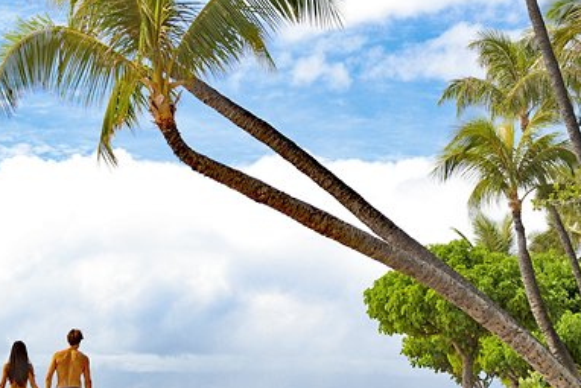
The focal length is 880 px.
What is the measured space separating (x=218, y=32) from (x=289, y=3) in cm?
125

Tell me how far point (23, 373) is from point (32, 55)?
177 inches

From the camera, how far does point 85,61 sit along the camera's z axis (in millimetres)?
11625

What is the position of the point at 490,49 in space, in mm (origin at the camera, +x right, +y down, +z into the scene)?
(6444, -4673, 28200)

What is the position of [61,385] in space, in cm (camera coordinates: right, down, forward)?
(-316, 263, 1221)

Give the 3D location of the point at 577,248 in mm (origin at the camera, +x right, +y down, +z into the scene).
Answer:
(14450, 2721, 44898)

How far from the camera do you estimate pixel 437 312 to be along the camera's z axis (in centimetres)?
2572

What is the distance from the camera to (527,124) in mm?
26334

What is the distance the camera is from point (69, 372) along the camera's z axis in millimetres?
12156

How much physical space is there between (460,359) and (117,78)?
74.2 ft

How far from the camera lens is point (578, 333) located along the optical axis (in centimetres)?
2802

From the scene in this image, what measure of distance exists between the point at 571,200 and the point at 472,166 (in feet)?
13.4

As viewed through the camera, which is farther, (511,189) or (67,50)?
(511,189)

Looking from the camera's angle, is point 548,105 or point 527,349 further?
point 548,105

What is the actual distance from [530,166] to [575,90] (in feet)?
18.5

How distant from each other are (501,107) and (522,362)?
28.9 ft

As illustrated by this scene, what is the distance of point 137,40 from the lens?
36.2ft

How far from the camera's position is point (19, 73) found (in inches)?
468

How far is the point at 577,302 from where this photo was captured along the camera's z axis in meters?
28.3

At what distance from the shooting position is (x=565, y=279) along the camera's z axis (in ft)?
92.7

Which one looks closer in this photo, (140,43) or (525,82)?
(140,43)
